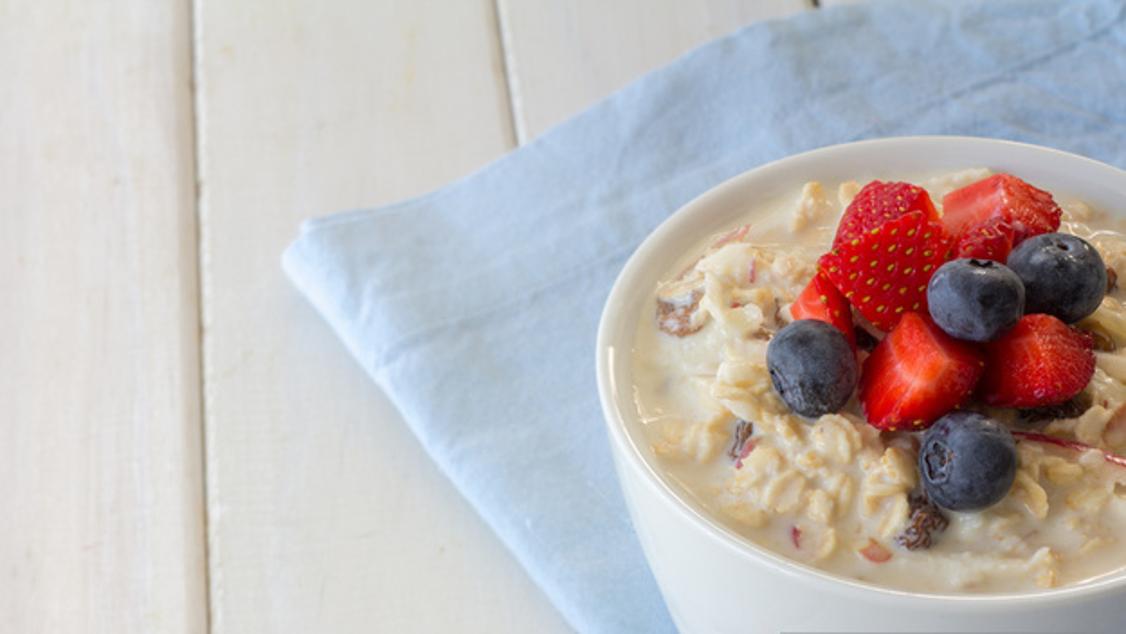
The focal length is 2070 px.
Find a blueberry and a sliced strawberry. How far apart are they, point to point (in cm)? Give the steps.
Blueberry: at (968, 461), depth ≈ 32.6 cm
Sliced strawberry: at (917, 375), depth ≈ 33.7 cm
Offset in the image plane ≈ 1.5 cm
Depth offset = 33.7 - 32.6 = 1.1 cm
Straight-line distance = sqrt(offset in the image plane^2 + depth offset^2) = sqrt(1.5^2 + 1.1^2) = 1.9 cm
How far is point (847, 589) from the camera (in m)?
0.327
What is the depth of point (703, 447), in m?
0.356
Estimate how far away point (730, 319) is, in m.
0.367
